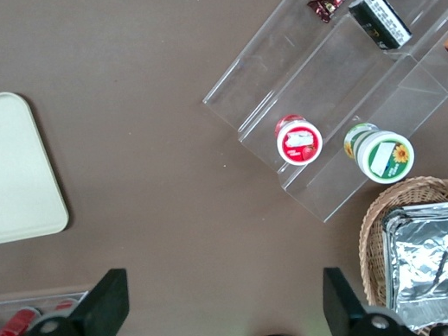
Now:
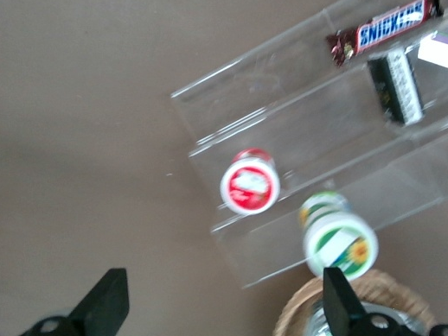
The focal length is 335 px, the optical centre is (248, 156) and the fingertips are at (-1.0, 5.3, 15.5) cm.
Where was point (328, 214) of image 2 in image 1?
[366, 137]
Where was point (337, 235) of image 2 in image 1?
[380, 148]
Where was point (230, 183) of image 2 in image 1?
[284, 146]
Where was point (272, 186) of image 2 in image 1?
[316, 135]
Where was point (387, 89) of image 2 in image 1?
[374, 26]
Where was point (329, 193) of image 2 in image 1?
[360, 125]
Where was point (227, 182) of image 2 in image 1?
[281, 147]
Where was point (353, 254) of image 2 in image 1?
[397, 156]
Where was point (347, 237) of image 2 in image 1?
[388, 147]
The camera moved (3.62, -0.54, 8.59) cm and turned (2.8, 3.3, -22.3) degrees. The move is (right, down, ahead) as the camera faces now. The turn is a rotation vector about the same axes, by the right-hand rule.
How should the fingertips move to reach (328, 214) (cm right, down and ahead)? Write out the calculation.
Match in image 1: (366, 137)
Lens distortion: small
With the camera's turn undone = (366, 137) rotated by (-2.8, -3.3, 22.3) degrees = (341, 195)
Shift in y = 195 - 214 = -19 px
Pixels from centre = 195 - 156 = 39 px
Depth = (focal length * move down - pixels from centre * move ahead) / shift = (335 * (-0.54) - 39 * 8.59) / (-19) = (-180.9 - 335.01) / (-19) = -515.91 / (-19) = 27.2 cm
Right of the camera = (x - centre x) * depth / focal length = (328 - 248) * 27.2 / 335 = 6.5 cm
Down from the camera = (y - centre y) * depth / focal length = (214 - 156) * 27.2 / 335 = 4.7 cm
Offset = (right, down, depth) - fingertips = (6.5, 4.7, 27.2) - (-1.0, 5.3, 15.5) = (7.5, -0.6, 11.7) cm
Between the fingers? no
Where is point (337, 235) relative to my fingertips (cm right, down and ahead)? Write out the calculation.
Match in image 1: (380, 148)
Lens distortion: small
With the camera's turn undone = (380, 148) rotated by (-2.8, -3.3, 22.3) degrees = (349, 210)
Shift in y = 210 - 235 = -25 px
Pixels from centre = 210 - 156 = 54 px
Depth = (focal length * move down - pixels from centre * move ahead) / shift = (335 * (-0.54) - 54 * 8.59) / (-25) = (-180.9 - 463.86) / (-25) = -644.76 / (-25) = 25.8 cm
Right of the camera = (x - centre x) * depth / focal length = (337 - 248) * 25.8 / 335 = 6.9 cm
Down from the camera = (y - centre y) * depth / focal length = (235 - 156) * 25.8 / 335 = 6.1 cm
Offset = (right, down, depth) - fingertips = (6.9, 6.1, 25.8) - (-1.0, 5.3, 15.5) = (7.9, 0.8, 10.3) cm
Between the fingers? no
